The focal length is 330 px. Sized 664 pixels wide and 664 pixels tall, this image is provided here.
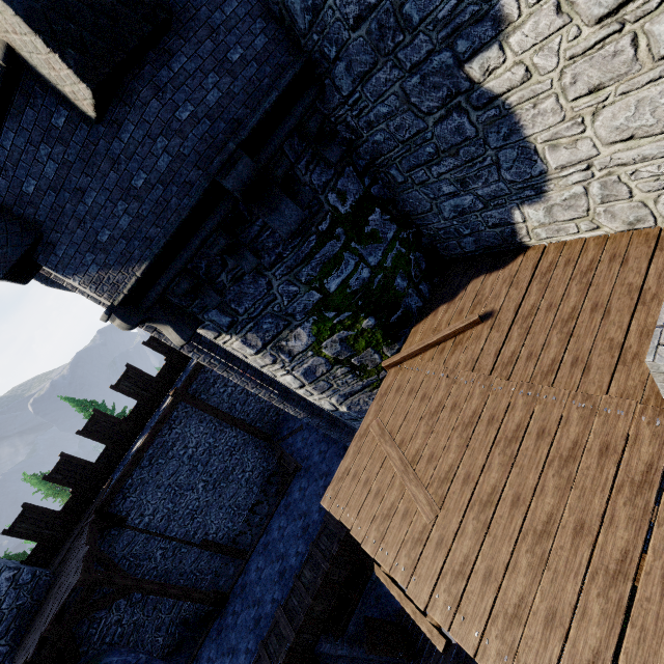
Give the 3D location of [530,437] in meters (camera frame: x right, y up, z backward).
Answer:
(2.43, -1.29, -4.07)

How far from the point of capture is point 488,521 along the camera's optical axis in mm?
3891

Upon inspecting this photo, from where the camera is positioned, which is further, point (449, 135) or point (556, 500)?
point (449, 135)

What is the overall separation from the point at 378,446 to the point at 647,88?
5515 millimetres

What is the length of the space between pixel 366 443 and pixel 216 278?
3.98 meters

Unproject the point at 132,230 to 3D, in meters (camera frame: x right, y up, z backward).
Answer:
(-2.89, 1.46, -4.80)

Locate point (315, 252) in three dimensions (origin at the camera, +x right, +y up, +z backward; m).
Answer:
(-0.28, 1.37, -5.74)

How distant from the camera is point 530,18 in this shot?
3266mm

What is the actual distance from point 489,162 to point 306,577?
38.5ft

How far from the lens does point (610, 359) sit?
3924 mm

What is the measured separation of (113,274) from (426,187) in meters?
5.40

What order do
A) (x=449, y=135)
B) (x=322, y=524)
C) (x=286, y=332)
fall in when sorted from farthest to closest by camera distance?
(x=322, y=524), (x=286, y=332), (x=449, y=135)

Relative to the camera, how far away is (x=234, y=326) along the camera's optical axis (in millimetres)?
6594

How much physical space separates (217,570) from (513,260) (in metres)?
17.6

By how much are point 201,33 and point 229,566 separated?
18.9 meters

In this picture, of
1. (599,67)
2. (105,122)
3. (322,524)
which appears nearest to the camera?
(599,67)

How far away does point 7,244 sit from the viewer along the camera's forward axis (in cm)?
459

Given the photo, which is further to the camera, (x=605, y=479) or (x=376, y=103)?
(x=376, y=103)

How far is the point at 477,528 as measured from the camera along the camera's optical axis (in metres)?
3.93

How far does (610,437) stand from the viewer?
138 inches

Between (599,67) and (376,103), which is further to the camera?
(376,103)

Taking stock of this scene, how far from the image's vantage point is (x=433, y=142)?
500 centimetres

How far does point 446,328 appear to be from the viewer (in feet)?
19.3
